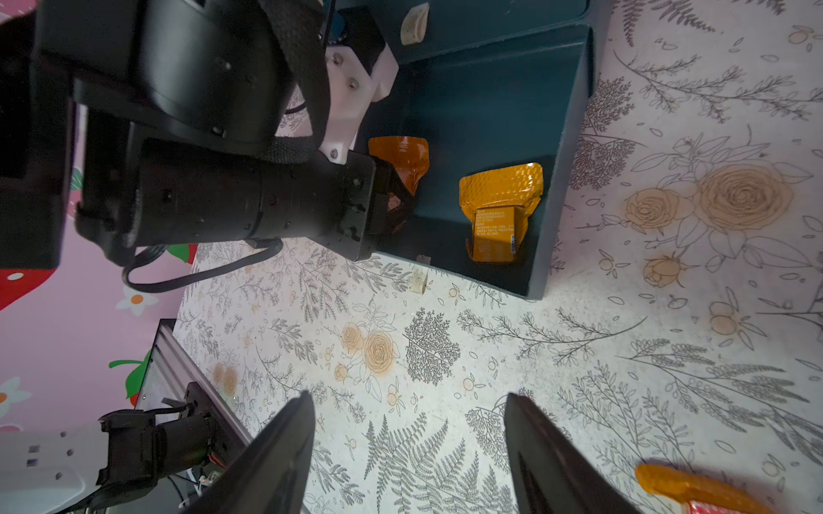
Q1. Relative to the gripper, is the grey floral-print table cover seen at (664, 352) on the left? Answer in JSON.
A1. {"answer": false}

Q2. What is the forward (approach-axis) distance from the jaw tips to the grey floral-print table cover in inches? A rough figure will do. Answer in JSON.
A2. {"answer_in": 3}

